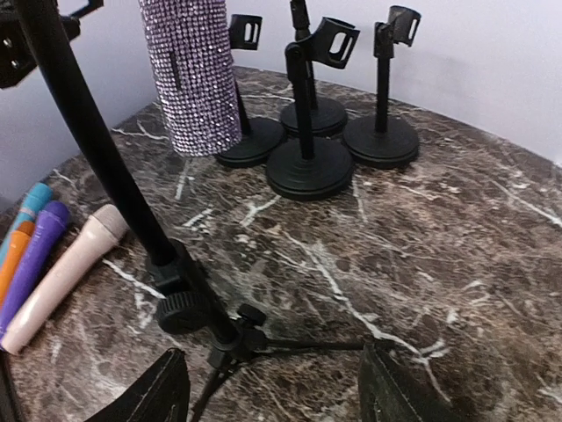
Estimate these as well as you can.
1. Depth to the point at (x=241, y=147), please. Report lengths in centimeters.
41.2 centimeters
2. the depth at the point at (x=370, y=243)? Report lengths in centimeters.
29.0 centimeters
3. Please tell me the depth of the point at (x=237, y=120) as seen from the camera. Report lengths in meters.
0.145 meters
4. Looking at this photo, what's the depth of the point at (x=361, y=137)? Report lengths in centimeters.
38.3 centimeters
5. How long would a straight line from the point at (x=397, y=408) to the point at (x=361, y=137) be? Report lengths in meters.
0.364 meters
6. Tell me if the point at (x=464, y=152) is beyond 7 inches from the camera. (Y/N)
Y
